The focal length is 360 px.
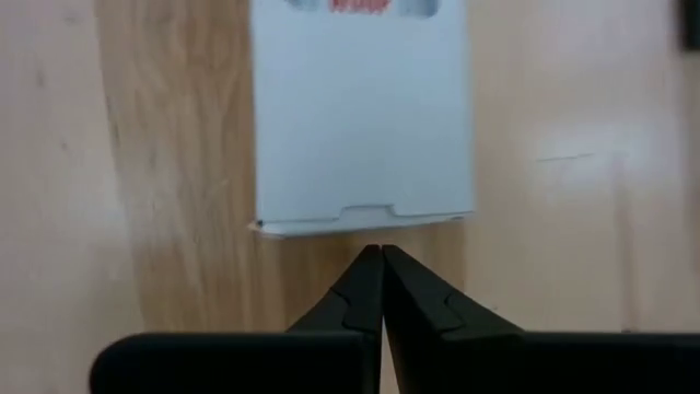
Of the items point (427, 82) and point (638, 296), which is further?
point (638, 296)

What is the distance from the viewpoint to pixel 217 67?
4.30 inches

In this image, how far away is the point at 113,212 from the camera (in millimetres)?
102

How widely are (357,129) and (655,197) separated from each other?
13.8 centimetres

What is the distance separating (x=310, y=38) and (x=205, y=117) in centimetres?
4.1

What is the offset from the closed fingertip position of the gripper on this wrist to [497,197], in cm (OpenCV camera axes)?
(4.4, -2.0, 2.1)

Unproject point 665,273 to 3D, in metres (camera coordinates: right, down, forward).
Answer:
(0.133, 0.031, 0.149)

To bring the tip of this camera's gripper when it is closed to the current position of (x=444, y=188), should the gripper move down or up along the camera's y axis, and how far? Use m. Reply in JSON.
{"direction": "up", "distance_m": 0.022}

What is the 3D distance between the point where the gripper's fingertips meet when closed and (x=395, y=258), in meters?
0.02

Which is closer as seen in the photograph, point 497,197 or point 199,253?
point 199,253

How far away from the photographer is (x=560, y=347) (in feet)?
0.12

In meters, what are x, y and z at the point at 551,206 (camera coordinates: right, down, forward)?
(0.077, 0.002, 0.136)

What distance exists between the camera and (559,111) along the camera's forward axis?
0.14 metres

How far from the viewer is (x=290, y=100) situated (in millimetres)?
95

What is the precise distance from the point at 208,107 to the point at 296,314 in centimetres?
7.0

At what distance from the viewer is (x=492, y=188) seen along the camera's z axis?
0.428 ft

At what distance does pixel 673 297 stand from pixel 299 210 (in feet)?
0.54

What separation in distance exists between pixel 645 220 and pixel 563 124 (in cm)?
5.6

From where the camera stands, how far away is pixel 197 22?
0.11 meters

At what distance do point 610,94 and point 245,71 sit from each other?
0.14m

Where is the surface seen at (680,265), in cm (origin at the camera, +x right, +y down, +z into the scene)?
(14.1, 2.8, 15.1)

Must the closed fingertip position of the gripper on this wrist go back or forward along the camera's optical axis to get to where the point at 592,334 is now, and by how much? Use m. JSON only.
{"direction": "back", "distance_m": 0.074}

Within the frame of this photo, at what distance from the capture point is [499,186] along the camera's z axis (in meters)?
0.13

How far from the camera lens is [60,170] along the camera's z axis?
0.326 ft

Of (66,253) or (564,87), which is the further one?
(564,87)
